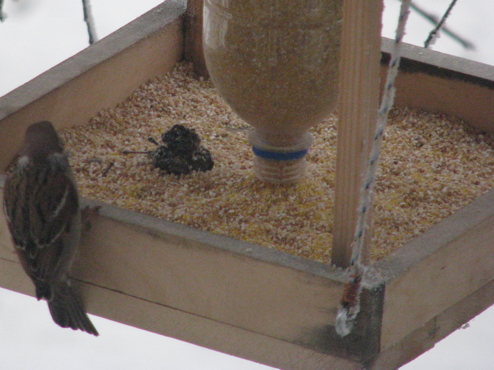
### Estimate the distance from the camera to the point at 372,283.
97.9 cm.

### In terms of distance from the camera, does the sparrow at 46,221 exceed the point at 136,66? (Y/N)
N.

### depth of the wooden corner post at 357,73
95.7 cm.

### How far is it from the wooden plank edge at 159,233 over to the sparrow at 46,221?
8.1 cm.

### camera to the white rope at 373,158 distance pls
92.7 cm.

### How much is the distance from the white rope at 373,158 to the point at 136,66?
46.0 cm.

